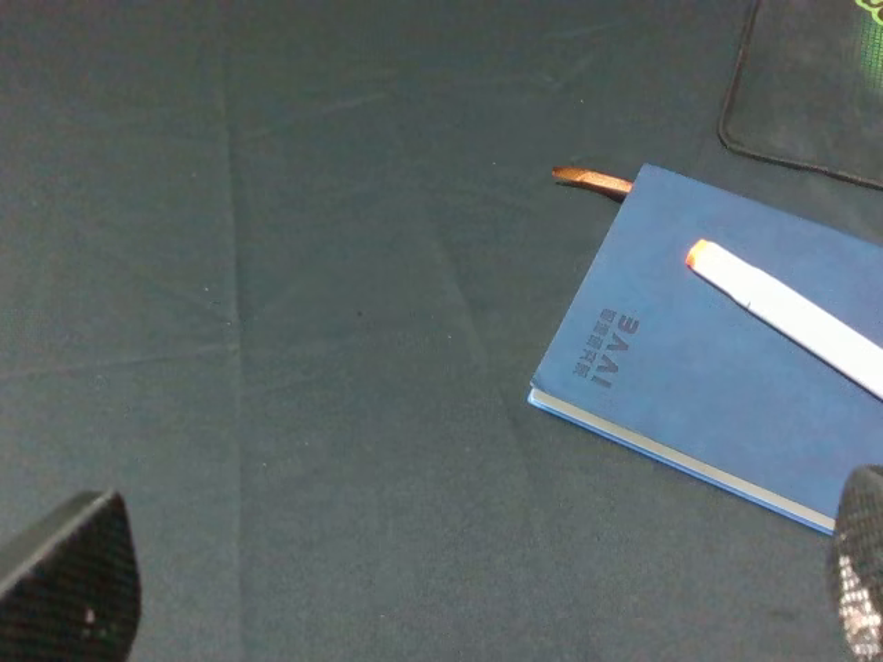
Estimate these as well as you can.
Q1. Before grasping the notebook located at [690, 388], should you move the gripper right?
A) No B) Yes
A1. B) Yes

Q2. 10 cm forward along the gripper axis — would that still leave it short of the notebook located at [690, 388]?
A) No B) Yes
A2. B) Yes

